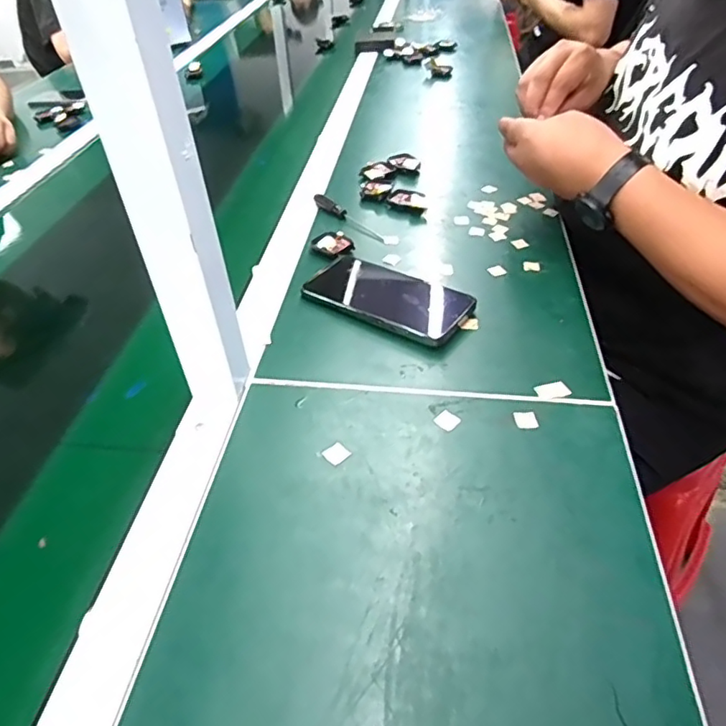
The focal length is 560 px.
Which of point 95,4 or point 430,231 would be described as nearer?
point 95,4

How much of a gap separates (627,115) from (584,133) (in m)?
0.169

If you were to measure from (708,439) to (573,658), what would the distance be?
473 millimetres

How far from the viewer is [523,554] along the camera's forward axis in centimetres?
36.3

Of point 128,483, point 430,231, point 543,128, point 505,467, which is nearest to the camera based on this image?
point 505,467

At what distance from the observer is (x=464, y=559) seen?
1.181ft

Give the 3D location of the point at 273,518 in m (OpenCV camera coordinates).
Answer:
(-0.062, 0.108, 0.386)

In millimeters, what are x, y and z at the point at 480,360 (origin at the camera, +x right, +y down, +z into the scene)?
(102, -2, 496)

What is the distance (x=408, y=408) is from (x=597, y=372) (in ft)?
0.539

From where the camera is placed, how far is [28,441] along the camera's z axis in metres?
1.261

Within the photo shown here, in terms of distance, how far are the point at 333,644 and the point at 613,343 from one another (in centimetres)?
49.6

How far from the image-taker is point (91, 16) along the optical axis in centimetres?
27.7

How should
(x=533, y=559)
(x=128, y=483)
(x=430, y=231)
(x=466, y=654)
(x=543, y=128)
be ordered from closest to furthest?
1. (x=466, y=654)
2. (x=533, y=559)
3. (x=128, y=483)
4. (x=543, y=128)
5. (x=430, y=231)

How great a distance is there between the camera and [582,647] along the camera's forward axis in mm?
318

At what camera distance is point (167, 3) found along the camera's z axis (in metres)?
1.352

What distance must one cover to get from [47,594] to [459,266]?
48.6 centimetres

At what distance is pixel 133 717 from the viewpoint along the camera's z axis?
0.975 feet

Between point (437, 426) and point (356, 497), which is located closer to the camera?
point (356, 497)

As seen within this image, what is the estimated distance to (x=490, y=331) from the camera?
0.527 m

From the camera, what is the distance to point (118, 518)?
475mm

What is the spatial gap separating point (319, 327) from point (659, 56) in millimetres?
462

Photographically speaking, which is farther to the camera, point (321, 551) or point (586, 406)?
point (586, 406)

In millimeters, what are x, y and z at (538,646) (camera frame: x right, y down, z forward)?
(99, 160, 320)
